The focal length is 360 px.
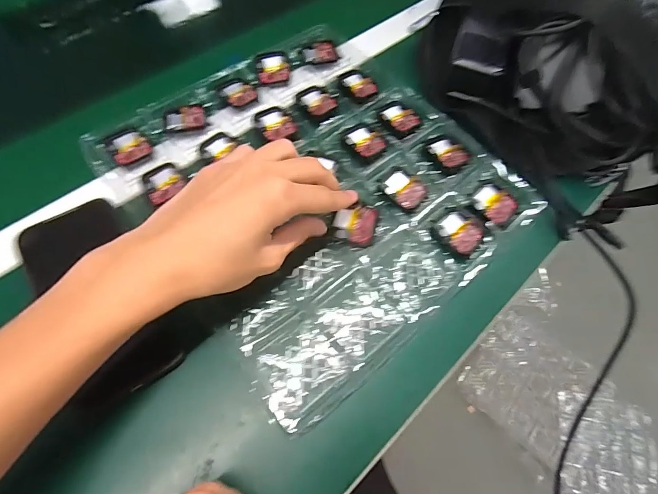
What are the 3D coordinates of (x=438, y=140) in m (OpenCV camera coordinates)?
(0.115, -0.111, 0.376)

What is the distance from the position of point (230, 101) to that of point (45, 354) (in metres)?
0.296

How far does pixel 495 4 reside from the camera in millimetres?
411

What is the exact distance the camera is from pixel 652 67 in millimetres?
363

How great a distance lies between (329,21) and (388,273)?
46.0 centimetres

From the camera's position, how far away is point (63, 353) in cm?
17.3

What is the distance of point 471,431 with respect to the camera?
917 millimetres

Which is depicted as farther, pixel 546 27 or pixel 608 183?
pixel 608 183

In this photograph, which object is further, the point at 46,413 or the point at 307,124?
the point at 307,124

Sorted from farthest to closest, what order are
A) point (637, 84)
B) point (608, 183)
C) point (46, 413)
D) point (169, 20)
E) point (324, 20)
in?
point (169, 20), point (324, 20), point (608, 183), point (637, 84), point (46, 413)

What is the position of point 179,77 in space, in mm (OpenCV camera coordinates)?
(-183, -208, 440)

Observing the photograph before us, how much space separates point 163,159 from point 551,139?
14.94 inches

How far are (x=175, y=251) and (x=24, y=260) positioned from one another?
175mm

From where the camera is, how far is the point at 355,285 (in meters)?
0.314

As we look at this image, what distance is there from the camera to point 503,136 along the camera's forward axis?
1.245ft

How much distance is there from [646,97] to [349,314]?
344 mm

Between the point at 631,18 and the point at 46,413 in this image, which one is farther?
the point at 631,18

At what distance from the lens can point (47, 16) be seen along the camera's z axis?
563 millimetres

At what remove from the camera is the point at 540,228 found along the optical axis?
0.344 meters

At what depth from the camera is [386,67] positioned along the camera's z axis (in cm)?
42.3

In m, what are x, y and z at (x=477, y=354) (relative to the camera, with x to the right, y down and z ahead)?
(0.401, 0.290, 0.969)

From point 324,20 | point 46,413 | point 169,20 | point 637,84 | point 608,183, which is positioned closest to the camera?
point 46,413

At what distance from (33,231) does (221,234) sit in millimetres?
197
